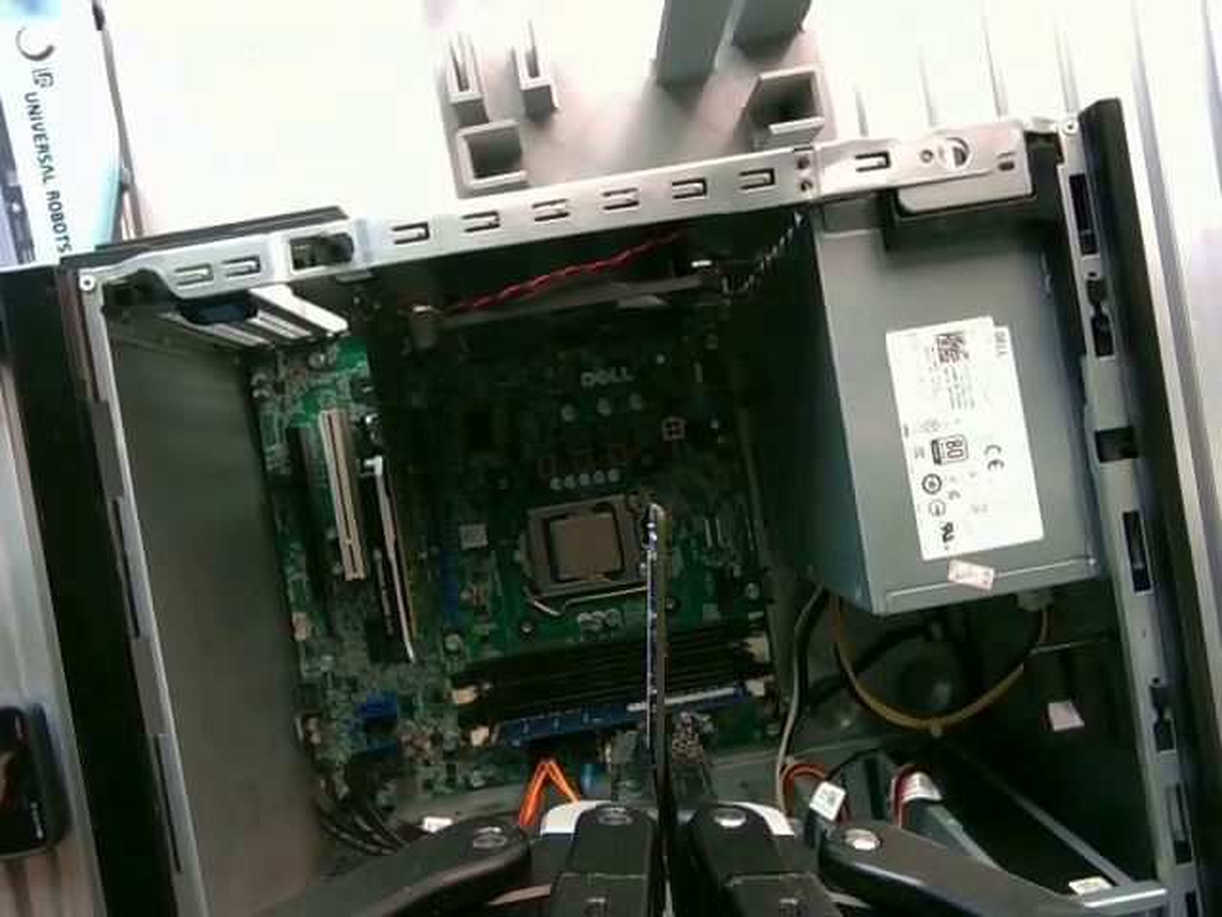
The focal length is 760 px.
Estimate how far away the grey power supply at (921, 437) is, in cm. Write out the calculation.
Real size ≈ 11.9 cm
Edges: (903, 252), (939, 604)
Size in the image = sqrt((939 - 903)^2 + (604 - 252)^2) = 354 px
Depth = focal length * real size / size in the image = 760 * 11.9 / 354 = 25.5 cm
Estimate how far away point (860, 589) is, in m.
0.264
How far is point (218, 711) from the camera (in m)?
0.311
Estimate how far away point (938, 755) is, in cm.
38.3
